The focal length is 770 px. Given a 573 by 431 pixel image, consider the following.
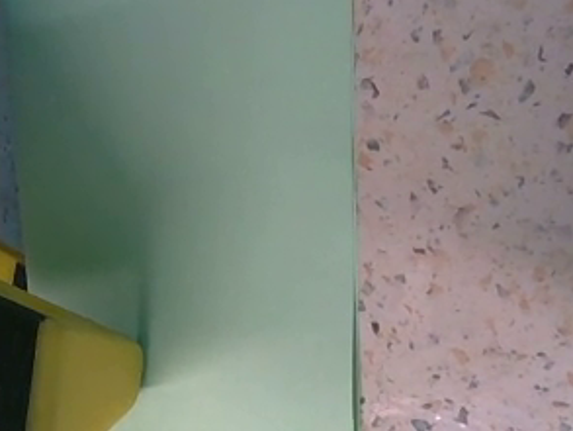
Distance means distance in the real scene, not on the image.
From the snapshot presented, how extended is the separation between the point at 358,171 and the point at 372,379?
1.63 inches

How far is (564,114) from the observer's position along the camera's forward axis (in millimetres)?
121

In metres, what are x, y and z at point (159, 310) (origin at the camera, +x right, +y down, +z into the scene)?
(-0.032, 0.024, 0.194)

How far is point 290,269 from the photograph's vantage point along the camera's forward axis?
0.16 meters

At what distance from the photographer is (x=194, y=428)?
0.622 ft

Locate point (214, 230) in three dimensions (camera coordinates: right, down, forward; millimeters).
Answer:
(-16, 4, 177)

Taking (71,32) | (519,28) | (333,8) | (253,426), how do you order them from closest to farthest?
(519,28) → (333,8) → (253,426) → (71,32)

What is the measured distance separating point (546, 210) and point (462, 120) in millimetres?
22

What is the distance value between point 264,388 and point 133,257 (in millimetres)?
51

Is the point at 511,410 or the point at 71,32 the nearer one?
the point at 511,410

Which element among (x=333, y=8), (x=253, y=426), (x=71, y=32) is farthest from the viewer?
(x=71, y=32)

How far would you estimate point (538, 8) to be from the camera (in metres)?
0.12

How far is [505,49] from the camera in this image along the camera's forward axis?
127 millimetres

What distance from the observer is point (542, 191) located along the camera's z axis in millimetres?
124

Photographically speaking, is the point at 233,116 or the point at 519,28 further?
the point at 233,116

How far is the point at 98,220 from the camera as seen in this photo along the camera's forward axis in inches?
8.15

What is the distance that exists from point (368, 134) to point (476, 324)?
0.04m

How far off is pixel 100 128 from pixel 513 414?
0.413ft

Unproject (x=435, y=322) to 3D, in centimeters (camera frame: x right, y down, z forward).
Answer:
(2.8, 2.0, 14.1)

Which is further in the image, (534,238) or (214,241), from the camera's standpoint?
(214,241)

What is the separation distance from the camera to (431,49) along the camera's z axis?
0.446 ft

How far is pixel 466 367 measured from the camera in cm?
13.7

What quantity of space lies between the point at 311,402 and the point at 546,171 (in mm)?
72
